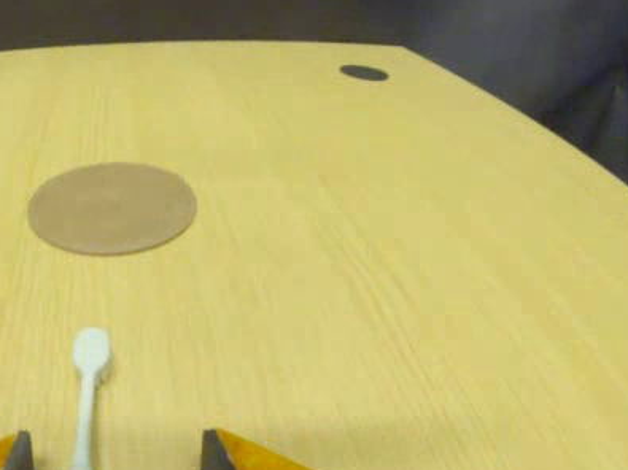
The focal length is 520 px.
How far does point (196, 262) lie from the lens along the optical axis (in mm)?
226

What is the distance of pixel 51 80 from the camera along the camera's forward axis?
0.407 metres

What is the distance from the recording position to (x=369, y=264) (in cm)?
24.9

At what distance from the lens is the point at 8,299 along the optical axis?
18.2 cm

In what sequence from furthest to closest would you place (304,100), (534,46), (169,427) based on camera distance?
(534,46) → (304,100) → (169,427)

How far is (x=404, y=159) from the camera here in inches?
13.96

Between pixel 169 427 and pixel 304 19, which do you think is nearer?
pixel 169 427

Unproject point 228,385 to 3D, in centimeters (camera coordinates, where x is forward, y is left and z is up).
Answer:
(17.5, 2.8, -6.1)

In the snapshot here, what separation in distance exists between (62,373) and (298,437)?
88mm

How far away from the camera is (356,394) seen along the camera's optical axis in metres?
0.183

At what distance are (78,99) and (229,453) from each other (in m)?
0.357

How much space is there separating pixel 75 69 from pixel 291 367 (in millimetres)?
414

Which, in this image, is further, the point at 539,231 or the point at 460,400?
the point at 539,231

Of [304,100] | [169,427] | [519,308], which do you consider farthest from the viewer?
[304,100]

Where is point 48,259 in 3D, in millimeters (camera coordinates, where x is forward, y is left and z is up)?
(207, 119, -14)

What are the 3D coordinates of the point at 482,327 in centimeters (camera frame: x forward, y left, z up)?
(22.5, -8.2, -4.7)

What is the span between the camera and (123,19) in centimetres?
51.1

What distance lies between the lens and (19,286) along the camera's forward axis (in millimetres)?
189

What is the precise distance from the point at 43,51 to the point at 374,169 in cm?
41.5

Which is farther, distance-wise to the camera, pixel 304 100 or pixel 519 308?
pixel 304 100

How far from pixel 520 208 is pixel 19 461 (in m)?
0.320

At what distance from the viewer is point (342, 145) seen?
359mm
